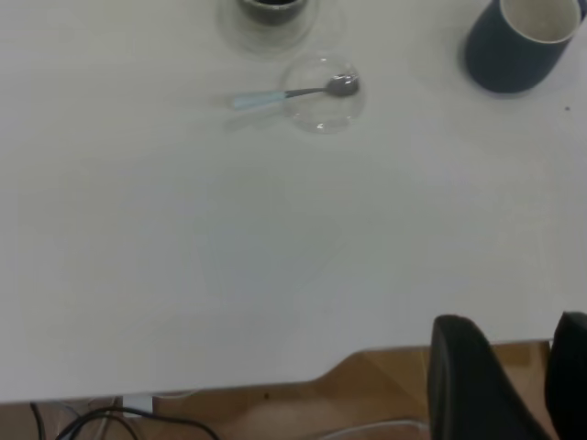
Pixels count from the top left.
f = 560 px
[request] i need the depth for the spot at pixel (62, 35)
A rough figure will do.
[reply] 572 millimeters
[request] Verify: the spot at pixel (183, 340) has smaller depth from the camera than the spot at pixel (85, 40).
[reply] Yep
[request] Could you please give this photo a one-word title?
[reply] Tabletop
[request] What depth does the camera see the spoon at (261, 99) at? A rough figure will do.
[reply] 568 millimeters
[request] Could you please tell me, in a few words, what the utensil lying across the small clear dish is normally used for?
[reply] Stirring or scooping food
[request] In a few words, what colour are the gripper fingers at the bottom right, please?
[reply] Black
